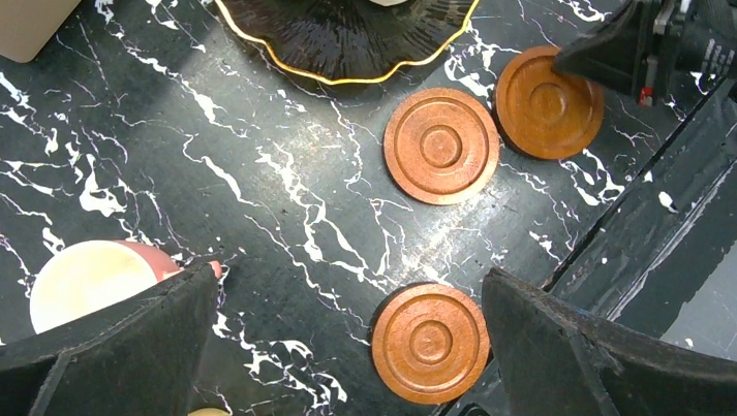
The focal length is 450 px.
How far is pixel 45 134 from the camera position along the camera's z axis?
1.243ft

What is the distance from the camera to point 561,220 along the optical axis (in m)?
0.44

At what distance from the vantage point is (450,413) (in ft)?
1.37

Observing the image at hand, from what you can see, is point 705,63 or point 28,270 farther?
point 28,270

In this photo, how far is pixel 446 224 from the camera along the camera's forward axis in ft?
1.39

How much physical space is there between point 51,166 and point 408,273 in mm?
331

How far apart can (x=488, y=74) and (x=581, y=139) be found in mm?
110

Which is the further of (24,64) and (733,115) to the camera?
(733,115)

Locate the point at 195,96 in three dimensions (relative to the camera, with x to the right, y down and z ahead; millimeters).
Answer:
(-155, -100, 398)

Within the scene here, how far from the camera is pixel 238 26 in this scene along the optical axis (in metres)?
0.37

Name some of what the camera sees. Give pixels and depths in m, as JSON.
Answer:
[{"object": "pink cup", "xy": [89, 281], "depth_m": 0.300}]

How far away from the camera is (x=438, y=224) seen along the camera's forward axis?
1.388 feet

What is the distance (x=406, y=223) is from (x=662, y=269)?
264 mm

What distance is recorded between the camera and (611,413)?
76 mm

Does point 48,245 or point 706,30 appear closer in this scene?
point 706,30

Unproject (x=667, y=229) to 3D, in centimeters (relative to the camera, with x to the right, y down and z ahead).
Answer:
(30.2, 2.2, 45.6)

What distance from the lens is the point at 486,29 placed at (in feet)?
1.44

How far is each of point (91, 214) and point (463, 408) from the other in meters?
0.38
